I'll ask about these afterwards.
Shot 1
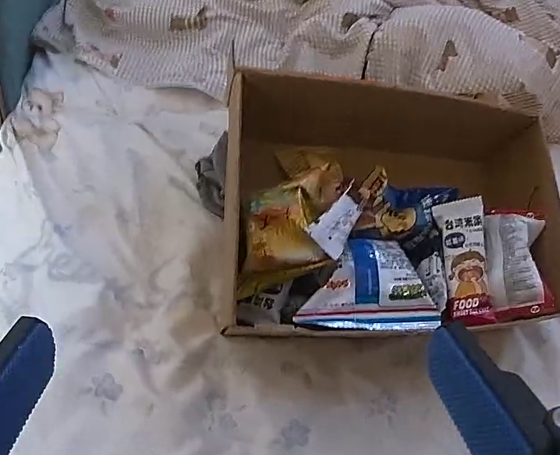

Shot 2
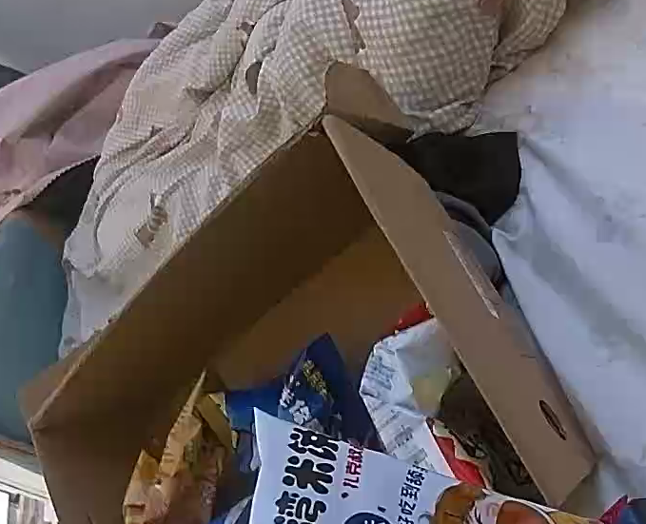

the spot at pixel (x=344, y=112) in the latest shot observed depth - 26 centimetres
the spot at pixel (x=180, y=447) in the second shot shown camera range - 31 centimetres
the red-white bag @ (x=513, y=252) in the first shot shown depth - 33 centimetres
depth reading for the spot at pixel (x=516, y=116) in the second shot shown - 39 centimetres
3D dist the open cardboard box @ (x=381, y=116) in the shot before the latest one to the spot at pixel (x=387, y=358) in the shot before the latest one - 20 centimetres
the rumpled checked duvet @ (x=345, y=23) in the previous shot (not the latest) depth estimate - 61 centimetres
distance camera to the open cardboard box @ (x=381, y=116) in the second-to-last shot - 37 centimetres
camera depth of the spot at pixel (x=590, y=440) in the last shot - 24 centimetres
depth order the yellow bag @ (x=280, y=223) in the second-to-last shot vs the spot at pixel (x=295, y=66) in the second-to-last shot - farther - the spot at pixel (x=295, y=66) in the second-to-last shot
